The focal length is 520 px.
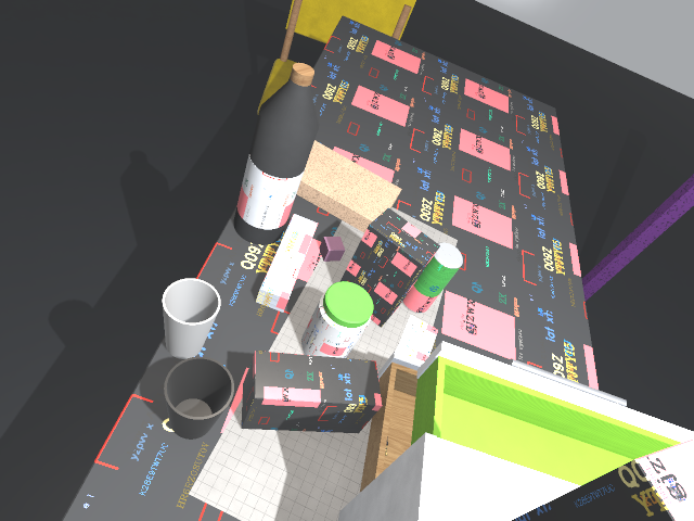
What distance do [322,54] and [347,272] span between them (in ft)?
2.562

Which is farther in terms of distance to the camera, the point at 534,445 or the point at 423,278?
the point at 423,278

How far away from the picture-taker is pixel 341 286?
2.381ft

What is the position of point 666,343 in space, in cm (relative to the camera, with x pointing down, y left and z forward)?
(38.9, -149.7, 244.8)

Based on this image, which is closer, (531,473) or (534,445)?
(531,473)

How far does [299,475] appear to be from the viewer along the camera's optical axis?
0.667 meters

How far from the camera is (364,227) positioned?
3.224 ft

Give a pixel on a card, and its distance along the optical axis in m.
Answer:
(418, 339), 0.870 m

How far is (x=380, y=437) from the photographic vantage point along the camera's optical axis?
66.7 centimetres

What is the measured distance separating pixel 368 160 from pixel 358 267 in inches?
15.84

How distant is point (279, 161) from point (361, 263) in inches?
7.79

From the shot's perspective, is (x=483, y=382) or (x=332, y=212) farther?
(x=332, y=212)

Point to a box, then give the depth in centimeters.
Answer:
(309, 393), 64.2 centimeters

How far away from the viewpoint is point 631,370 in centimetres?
225.6

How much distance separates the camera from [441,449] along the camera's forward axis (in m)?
0.467

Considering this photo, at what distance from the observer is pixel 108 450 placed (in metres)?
0.616

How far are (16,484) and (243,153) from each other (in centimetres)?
151.6

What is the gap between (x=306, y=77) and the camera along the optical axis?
2.261 ft

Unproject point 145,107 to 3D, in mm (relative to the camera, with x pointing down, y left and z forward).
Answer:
(-679, 897, 2328)

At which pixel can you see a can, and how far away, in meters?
[434, 278], 0.835 meters
